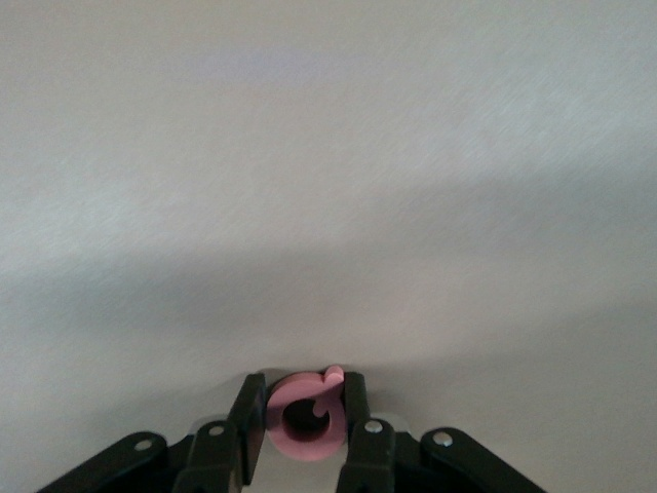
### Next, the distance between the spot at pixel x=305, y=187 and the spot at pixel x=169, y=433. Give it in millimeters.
about 116 mm

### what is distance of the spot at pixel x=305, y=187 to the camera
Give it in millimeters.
about 153 mm

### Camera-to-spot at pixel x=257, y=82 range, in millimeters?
about 151 mm

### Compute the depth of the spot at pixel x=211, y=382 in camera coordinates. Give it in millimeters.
about 162 mm

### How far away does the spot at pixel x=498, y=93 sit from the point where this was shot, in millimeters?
about 148 mm

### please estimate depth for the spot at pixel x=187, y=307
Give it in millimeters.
about 159 mm

